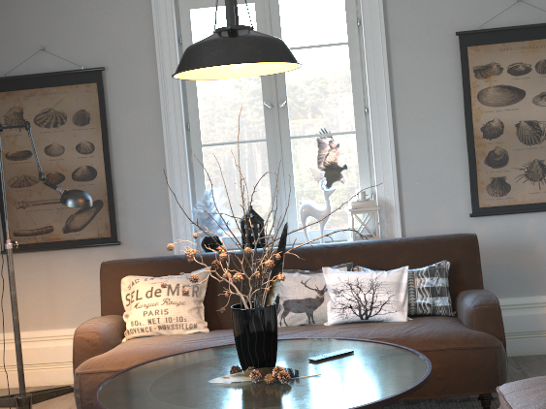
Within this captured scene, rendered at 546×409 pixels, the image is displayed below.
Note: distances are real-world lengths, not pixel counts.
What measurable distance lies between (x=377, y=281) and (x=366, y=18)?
5.74 ft

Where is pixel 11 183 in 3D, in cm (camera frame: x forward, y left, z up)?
(551, 168, 13)

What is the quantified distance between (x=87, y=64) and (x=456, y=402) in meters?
3.04

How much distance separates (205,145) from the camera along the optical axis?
5478mm

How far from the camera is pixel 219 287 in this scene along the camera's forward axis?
4831 mm

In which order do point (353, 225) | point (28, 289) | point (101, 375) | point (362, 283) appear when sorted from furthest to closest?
point (28, 289), point (353, 225), point (362, 283), point (101, 375)

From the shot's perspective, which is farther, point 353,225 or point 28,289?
point 28,289

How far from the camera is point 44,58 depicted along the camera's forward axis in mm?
5496

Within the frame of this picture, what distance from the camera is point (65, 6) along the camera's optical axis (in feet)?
17.9

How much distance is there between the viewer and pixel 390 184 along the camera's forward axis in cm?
533

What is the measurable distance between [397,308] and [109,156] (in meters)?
2.14

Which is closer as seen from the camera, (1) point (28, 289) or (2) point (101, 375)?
(2) point (101, 375)

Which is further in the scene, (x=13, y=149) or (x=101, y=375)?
(x=13, y=149)

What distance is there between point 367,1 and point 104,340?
2585mm

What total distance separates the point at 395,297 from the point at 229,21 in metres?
1.88

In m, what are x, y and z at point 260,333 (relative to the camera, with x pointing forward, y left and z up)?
(3.28, 0.05, -0.49)

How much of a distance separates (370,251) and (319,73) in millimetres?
1275

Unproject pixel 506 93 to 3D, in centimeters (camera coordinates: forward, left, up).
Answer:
(523, -142, 67)

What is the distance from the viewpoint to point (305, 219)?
5238 millimetres

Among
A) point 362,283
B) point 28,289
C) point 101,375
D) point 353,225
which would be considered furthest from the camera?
point 28,289

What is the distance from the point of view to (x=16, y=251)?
5.53 m

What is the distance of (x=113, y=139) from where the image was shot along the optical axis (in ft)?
18.0

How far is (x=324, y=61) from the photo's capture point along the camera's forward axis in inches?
212
